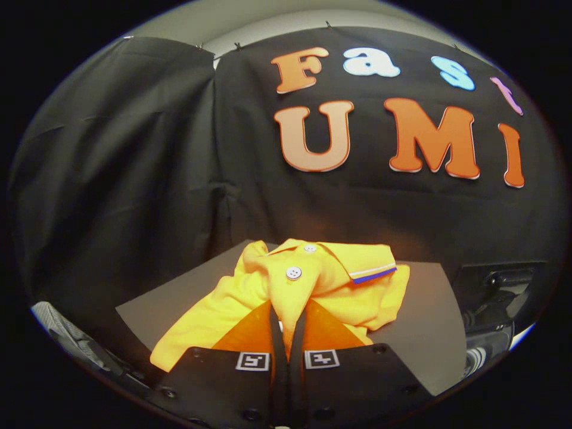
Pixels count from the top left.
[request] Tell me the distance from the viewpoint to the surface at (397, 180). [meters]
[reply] 0.563
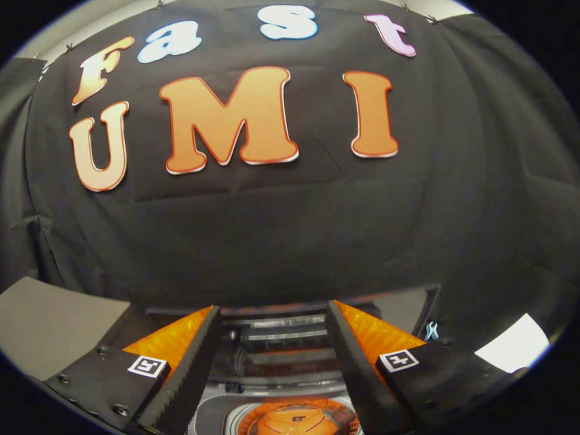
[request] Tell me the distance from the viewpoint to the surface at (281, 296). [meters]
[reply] 0.674
